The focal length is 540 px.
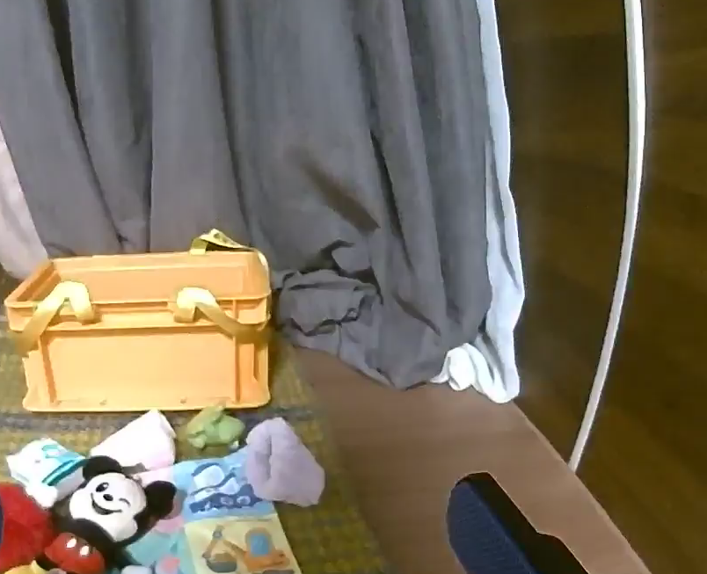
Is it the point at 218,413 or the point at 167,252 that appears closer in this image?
the point at 218,413

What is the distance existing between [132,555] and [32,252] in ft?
1.858

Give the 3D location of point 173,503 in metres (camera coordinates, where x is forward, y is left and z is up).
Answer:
(0.401, 0.142, -0.178)

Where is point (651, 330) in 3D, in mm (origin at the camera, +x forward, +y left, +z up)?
(434, -272, -34)

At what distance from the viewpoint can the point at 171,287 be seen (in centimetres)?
69.5

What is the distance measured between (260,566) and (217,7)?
0.651 m

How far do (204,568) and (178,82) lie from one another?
0.555 m

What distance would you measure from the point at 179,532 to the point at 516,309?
46.1cm

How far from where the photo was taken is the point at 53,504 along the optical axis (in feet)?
1.145

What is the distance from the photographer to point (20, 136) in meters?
0.621

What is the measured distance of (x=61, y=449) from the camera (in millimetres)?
440

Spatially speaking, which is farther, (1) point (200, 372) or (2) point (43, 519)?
(1) point (200, 372)

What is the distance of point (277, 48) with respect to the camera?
2.062ft

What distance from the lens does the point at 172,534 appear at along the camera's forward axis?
38.4 cm

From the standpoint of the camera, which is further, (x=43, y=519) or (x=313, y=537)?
(x=313, y=537)

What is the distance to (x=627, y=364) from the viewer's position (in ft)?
1.521

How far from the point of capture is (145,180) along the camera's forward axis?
70.0 centimetres
